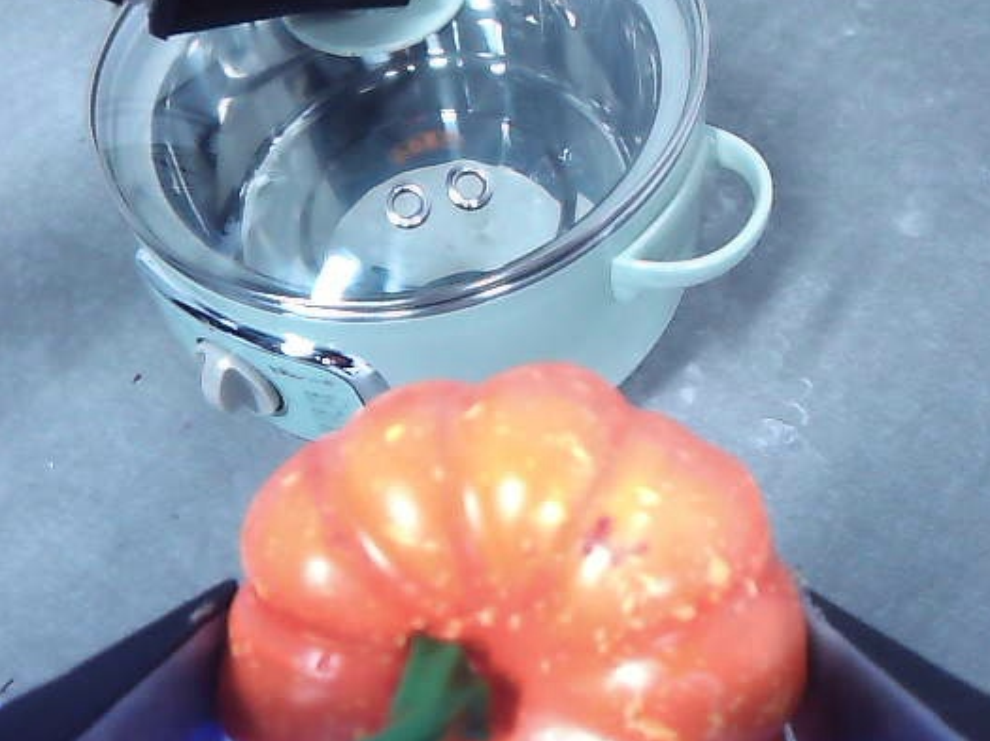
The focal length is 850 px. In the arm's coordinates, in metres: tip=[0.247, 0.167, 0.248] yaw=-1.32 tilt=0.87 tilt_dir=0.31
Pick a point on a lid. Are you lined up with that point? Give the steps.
Lid: at (434, 172)
Going straight down, the gripper lands at: (510, 602)
Gap right in the picture ≈ -0.056 m
Gap up in the picture ≈ 0.314 m
Picture right, in the arm's axes = (cos(yaw), sin(yaw)) = (cos(-1.32), sin(-1.32)) = (0.248, -0.969)
Picture up, in the arm's axes = (-sin(yaw), cos(yaw)) = (0.969, 0.248)
Move = gap right × picture right + gap up × picture up = -0.056 × (0.248, -0.969) + 0.314 × (0.969, 0.248) = (0.290, 0.132) m
Target = tip + move = (0.247, 0.167) + (0.290, 0.132) = (0.537, 0.299) m
Distance to move = √(0.290² + 0.132²) = 0.319 m
Lined up (within 0.02 m)? 0.319 ≥ 0.02, so no
